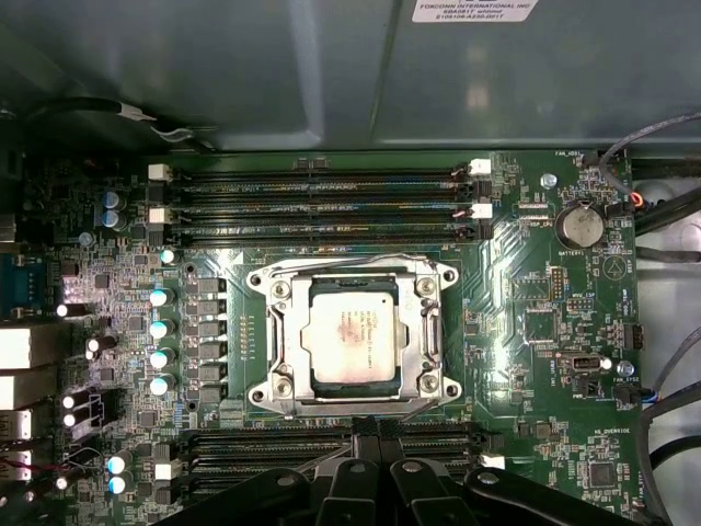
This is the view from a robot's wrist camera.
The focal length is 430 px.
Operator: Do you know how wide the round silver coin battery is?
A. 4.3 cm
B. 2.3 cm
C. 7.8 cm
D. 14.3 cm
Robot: B. 2.3 cm
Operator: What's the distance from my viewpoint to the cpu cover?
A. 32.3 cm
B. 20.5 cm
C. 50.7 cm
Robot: B. 20.5 cm
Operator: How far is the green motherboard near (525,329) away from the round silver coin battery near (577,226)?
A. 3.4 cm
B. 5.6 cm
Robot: B. 5.6 cm
